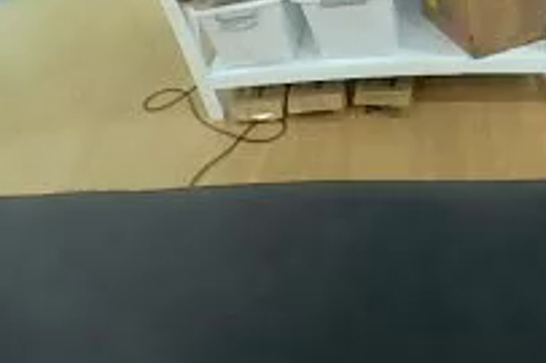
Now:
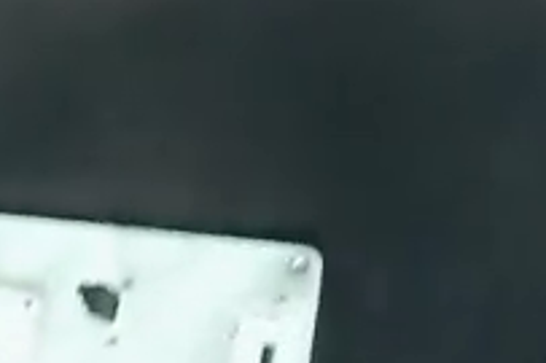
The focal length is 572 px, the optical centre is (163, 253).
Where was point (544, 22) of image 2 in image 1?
[414, 240]
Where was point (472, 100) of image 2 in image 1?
[306, 334]
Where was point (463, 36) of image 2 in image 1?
[318, 267]
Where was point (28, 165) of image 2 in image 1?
out of view
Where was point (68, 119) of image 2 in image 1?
out of view
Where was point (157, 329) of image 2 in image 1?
out of view
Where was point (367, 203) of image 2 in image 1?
out of view
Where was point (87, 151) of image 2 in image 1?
out of view
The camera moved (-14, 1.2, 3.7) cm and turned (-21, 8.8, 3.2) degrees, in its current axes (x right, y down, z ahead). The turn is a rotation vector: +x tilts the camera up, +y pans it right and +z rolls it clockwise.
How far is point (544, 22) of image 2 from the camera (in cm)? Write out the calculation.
Same point in image 1: (414, 240)
Lens distortion: too large to triangulate
Depth ≈ 27.5 cm
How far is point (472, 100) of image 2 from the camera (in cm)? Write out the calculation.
Same point in image 1: (306, 334)
Lens distortion: too large to triangulate
Depth ≈ 27.4 cm
